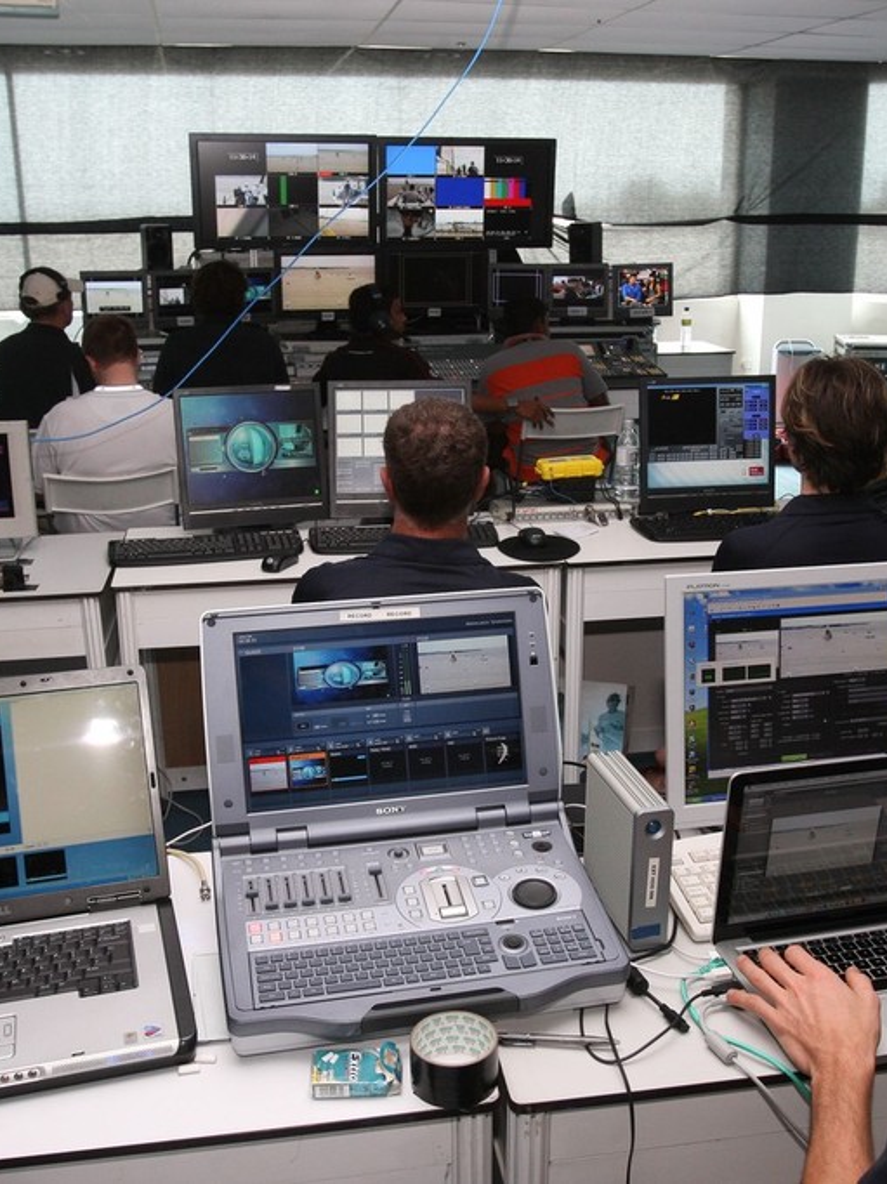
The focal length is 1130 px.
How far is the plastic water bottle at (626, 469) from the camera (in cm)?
416.4
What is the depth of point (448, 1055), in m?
1.368
